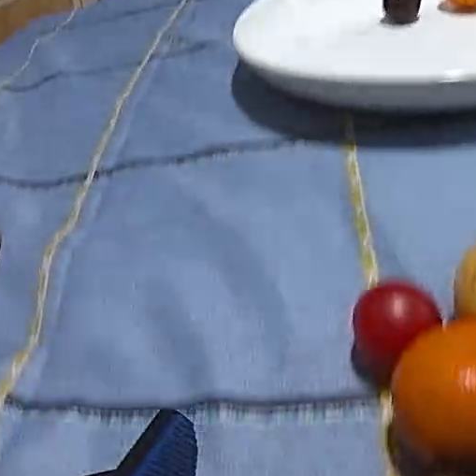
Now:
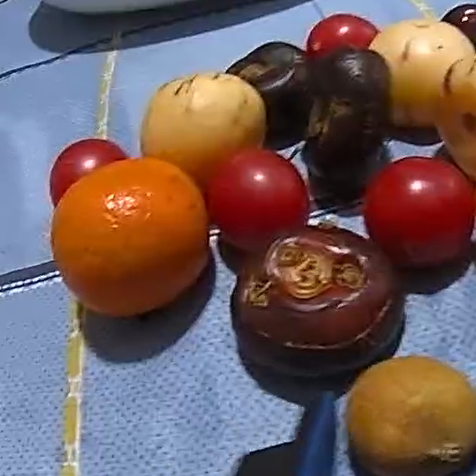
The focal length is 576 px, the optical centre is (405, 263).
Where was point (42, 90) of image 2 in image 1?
[274, 179]
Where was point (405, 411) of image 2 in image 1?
out of view
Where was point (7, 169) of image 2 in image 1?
[257, 271]
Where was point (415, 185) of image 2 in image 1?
out of view
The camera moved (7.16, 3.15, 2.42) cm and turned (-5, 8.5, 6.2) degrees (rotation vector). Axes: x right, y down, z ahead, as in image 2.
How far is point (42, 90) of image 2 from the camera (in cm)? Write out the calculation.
Match in image 1: (274, 179)
Lens distortion: too large to triangulate
Depth ≈ 23.9 cm
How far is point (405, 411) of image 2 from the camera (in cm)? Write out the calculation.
Match in image 1: out of view, so can't triangulate
Depth ≈ 10.6 cm
